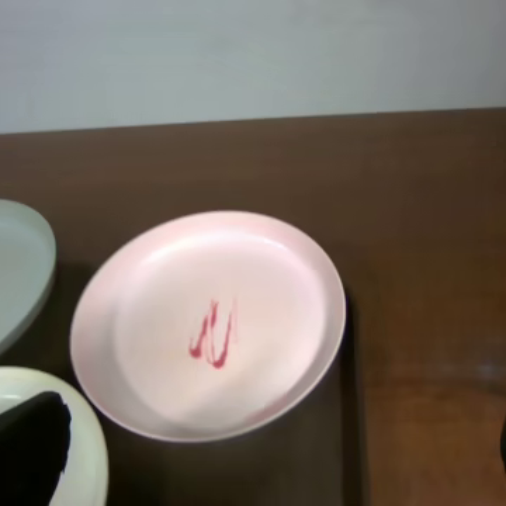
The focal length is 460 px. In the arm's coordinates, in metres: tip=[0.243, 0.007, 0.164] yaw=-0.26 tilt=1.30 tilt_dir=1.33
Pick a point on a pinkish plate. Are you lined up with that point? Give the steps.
Pinkish plate: pixel (210, 323)
Spot straight below the gripper: below the picture
Gap right in the picture ≈ -0.063 m
Gap up in the picture ≈ 0.165 m
Picture right, in the arm's axes = (cos(yaw), sin(yaw)) = (cos(-0.26), sin(-0.26)) = (0.966, -0.257)
Picture up, in the arm's axes = (-sin(yaw), cos(yaw)) = (0.257, 0.966)
Move = gap right · picture right + gap up · picture up = -0.063 · (0.966, -0.257) + 0.165 · (0.257, 0.966) = (-0.018, 0.176) m
New position = tip + move = (0.243, 0.007) + (-0.018, 0.176) = (0.225, 0.183) m
Length of the move = √((-0.018)² + 0.176²) = 0.177 m
Lined up (within 0.02 m)? 0.177 ≥ 0.02, so no
